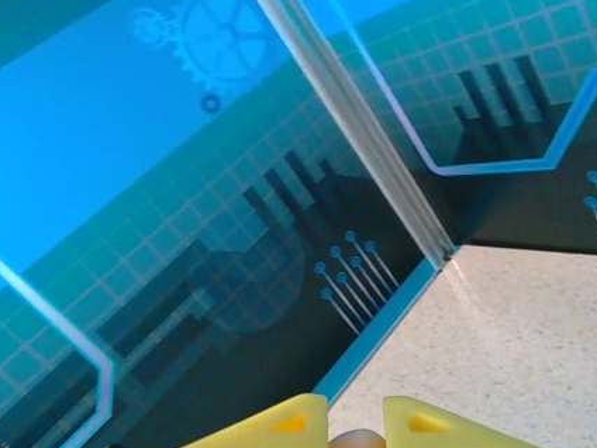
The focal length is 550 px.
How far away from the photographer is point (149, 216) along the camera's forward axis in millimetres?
741

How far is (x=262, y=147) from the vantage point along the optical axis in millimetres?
814

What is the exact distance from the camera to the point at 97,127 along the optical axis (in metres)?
0.707

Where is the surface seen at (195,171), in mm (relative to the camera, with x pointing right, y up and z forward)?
(-139, 72, 768)

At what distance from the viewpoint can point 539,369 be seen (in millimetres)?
616

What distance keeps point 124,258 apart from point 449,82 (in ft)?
1.564

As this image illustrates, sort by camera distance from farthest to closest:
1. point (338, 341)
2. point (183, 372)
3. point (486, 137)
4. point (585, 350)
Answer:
point (338, 341) → point (183, 372) → point (486, 137) → point (585, 350)

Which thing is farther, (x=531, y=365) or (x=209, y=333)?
(x=209, y=333)

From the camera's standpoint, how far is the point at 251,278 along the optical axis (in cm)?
81.2

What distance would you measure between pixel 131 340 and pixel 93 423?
0.358 feet

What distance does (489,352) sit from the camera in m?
0.686

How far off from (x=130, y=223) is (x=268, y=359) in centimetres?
28.3

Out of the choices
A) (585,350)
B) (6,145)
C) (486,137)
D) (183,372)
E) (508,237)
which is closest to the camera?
(585,350)

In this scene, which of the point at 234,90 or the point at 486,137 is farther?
the point at 234,90

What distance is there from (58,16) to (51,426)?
0.492m

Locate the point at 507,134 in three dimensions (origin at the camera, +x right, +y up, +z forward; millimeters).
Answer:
(270, 115, 688)

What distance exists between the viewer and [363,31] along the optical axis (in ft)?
2.484

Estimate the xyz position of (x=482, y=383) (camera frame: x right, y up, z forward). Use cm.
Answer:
(22.4, -19.5, 65.4)

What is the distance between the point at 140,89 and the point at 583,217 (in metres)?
0.598

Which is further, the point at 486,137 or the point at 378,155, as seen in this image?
the point at 378,155

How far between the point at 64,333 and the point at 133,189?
7.63 inches

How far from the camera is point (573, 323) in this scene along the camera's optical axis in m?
0.639

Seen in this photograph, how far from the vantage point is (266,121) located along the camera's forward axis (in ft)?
2.679
